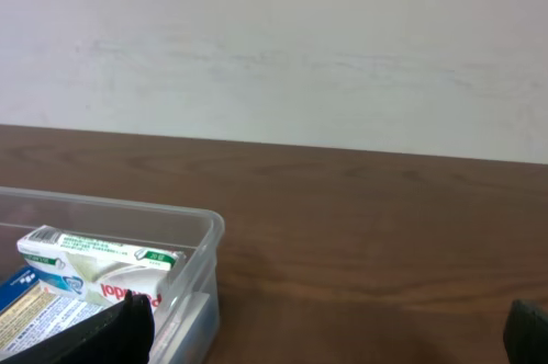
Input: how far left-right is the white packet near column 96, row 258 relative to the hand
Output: Left by 159 mm.
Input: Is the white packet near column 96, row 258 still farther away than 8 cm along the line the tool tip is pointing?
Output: Yes.
